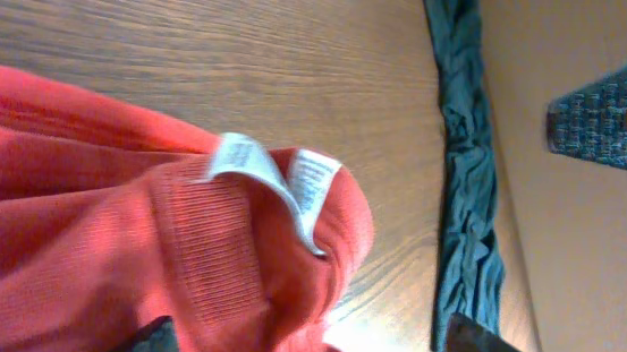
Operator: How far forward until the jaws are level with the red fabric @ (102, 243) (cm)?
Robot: 1.6 cm
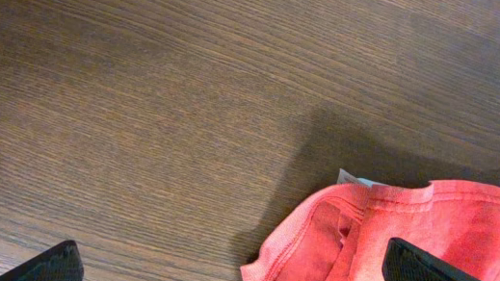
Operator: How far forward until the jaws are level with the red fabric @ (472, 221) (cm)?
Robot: 10.3 cm
